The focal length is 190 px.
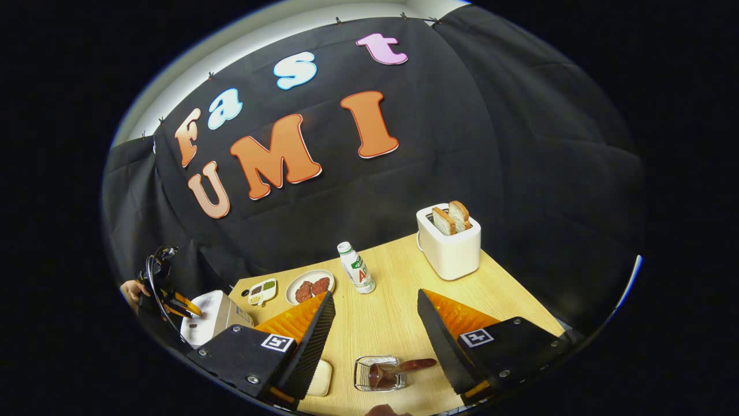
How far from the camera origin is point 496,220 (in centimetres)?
82.9

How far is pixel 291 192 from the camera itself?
2.451 ft

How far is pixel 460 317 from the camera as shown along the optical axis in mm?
90

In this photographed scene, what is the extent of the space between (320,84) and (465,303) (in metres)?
1.005

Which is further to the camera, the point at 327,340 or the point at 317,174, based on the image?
the point at 317,174

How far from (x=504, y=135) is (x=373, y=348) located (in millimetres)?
1041

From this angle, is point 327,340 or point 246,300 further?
point 246,300

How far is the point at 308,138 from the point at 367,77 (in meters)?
0.409

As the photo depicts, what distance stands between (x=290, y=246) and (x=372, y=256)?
1.379 ft

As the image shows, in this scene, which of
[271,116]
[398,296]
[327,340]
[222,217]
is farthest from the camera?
[222,217]

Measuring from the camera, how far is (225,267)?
843 mm

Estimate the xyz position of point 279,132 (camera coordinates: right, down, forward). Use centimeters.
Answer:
(-37.9, -37.6, 63.1)

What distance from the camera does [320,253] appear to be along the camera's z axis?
0.876 m

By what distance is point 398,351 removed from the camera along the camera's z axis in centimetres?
29.9

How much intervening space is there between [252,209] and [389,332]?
792 mm

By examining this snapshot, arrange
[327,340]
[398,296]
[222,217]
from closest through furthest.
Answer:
[327,340], [398,296], [222,217]

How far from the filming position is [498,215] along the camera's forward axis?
0.819m

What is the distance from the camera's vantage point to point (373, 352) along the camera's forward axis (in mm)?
313

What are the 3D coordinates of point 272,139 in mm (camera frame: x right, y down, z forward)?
(-410, -346, 636)

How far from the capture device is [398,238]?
2.911ft

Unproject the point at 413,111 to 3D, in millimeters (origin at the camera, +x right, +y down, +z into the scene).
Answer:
(180, -490, 669)

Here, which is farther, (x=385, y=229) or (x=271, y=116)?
(x=385, y=229)

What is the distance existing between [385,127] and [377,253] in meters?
0.594
